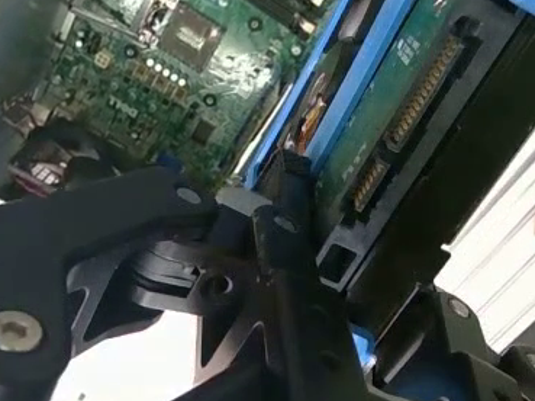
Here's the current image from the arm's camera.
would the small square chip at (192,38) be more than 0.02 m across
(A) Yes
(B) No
(A) Yes
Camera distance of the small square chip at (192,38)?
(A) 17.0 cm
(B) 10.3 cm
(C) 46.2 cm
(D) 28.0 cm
(C) 46.2 cm
